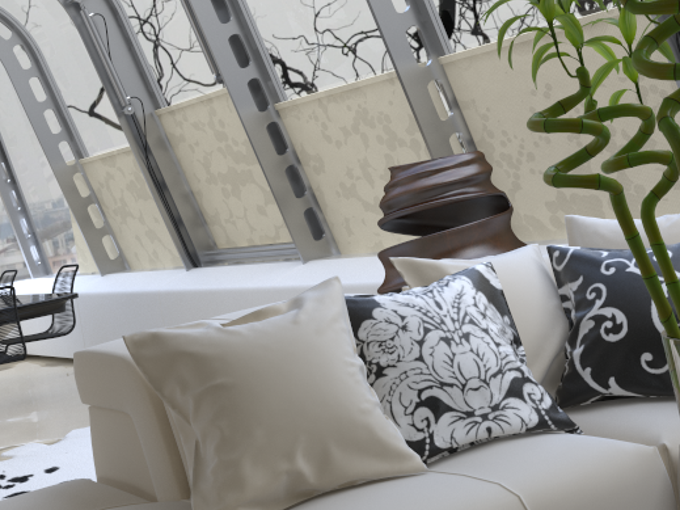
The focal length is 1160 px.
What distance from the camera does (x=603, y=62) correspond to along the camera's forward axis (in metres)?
5.21

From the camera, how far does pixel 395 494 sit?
271 centimetres

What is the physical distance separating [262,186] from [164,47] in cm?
124

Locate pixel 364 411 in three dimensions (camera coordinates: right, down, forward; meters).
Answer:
(0.06, 0.37, 2.84)

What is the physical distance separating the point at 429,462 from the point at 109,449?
0.96 meters

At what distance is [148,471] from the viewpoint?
3174mm

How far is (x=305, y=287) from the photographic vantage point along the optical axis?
22.6ft

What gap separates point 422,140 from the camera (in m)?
6.33

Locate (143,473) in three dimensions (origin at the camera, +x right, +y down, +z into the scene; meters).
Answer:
(-0.54, 0.60, 3.20)

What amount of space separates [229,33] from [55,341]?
4.24m

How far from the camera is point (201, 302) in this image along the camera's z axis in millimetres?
7937

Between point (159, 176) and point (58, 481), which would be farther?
point (159, 176)

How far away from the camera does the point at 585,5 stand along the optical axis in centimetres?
522

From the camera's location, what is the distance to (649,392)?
321cm

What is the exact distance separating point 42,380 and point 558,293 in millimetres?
6506

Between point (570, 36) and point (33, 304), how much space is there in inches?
237

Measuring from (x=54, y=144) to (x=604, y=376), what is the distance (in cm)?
718

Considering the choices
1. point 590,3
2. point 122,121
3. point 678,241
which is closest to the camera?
point 678,241

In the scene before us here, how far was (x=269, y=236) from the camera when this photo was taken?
314 inches

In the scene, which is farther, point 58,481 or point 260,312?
point 58,481

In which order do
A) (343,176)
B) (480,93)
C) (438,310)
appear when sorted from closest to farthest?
1. (438,310)
2. (480,93)
3. (343,176)

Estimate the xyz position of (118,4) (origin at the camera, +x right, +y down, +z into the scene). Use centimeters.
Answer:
(-159, -180, 816)

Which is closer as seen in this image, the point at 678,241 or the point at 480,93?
the point at 678,241
